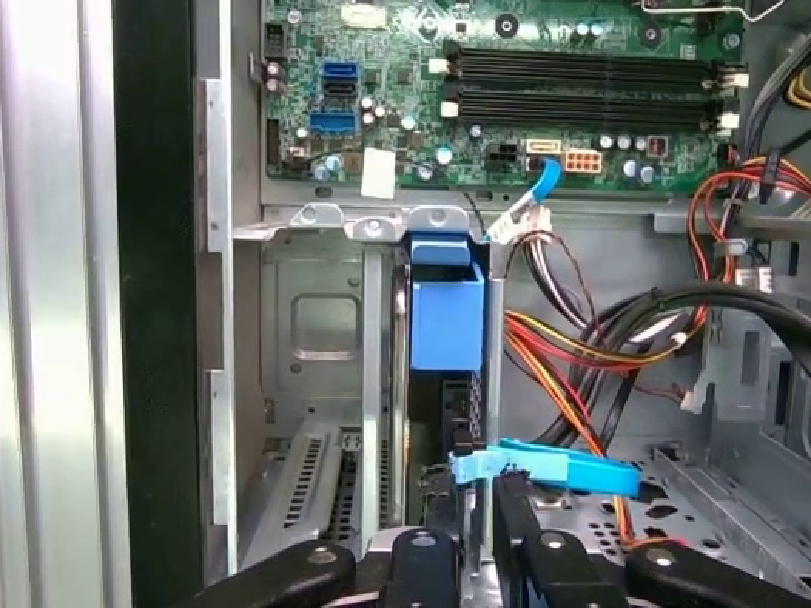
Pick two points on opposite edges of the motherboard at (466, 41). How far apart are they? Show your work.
Real size ≈ 24.3 cm
Edges: (266, 39), (741, 45)
Size in the image = √((741 - 266)² + (45 - 39)²) = 475 px
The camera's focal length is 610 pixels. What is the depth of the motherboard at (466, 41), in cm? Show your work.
Distance = focal length · real size / size in the image = 610 · 24.3 / 475 = 31.2 cm
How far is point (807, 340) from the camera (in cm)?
24.2
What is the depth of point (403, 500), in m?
0.188
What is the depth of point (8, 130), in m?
0.312
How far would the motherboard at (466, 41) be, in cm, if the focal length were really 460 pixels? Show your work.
Distance = focal length · real size / size in the image = 460 · 24.3 / 475 = 23.5 cm
